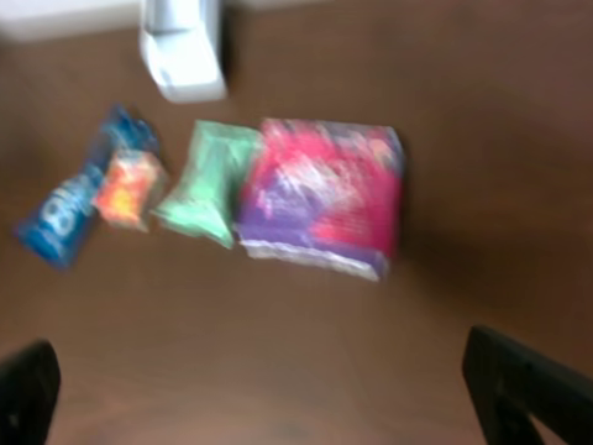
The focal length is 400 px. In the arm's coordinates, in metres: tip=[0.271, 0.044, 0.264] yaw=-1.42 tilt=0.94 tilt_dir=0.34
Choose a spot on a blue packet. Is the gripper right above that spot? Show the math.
Blue packet: pixel (51, 233)
Going straight down, the gripper lands at: (331, 415)
Offset right in the picture ≈ -0.282 m
Offset up in the picture ≈ 0.175 m
Picture right, in the arm's axes = (cos(yaw), sin(yaw)) = (cos(-1.42), sin(-1.42)) = (0.150, -0.989)
Picture up, in the arm's axes = (-sin(yaw), cos(yaw)) = (0.989, 0.150)
Move = offset right × picture right + offset up × picture up = -0.282 × (0.150, -0.989) + 0.175 × (0.989, 0.150) = (0.131, 0.305) m
Target = tip + move = (0.271, 0.044) + (0.131, 0.305) = (0.402, 0.349) m
Distance to move = √(0.131² + 0.305²) = 0.332 m
Lined up (within 0.02 m)? 0.332 ≥ 0.02, so no
